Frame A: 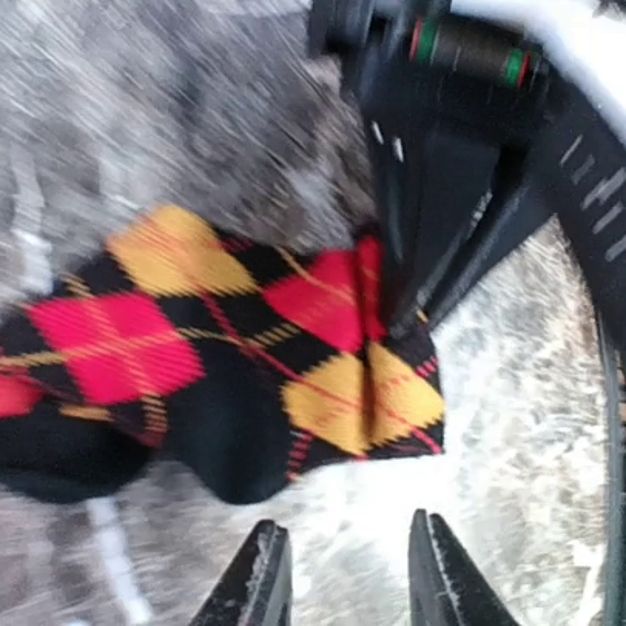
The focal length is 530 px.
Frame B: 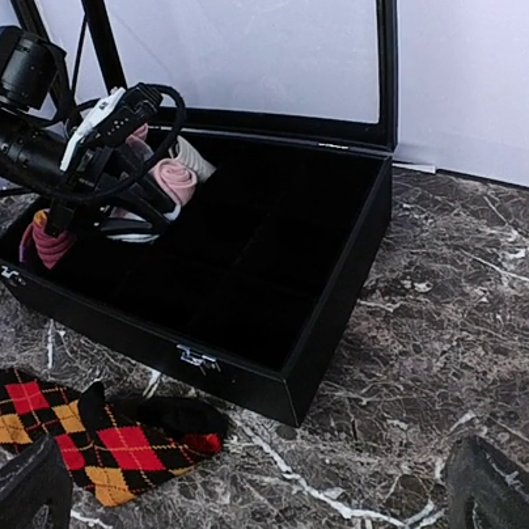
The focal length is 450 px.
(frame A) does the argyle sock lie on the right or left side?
left
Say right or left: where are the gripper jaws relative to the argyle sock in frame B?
right
